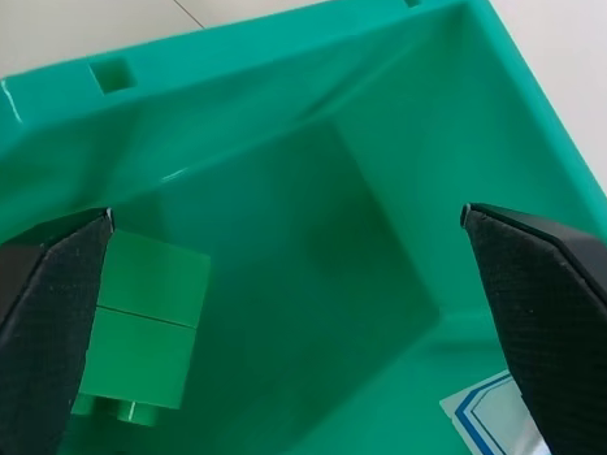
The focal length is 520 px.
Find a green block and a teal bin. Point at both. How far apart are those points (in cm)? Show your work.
Green block: pixel (156, 352), depth ≈ 13.7 cm
Teal bin: pixel (308, 147), depth ≈ 21.2 cm
Difference across the image ≈ 7.6 cm
Depth difference = 21.2 - 13.7 = 7.5 cm
Total distance = √(difference across the image² + depth difference²) = √(7.6² + 7.5²) = 10.7 cm
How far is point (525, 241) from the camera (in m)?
0.08
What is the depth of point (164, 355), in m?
0.14
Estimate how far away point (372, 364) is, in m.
0.20
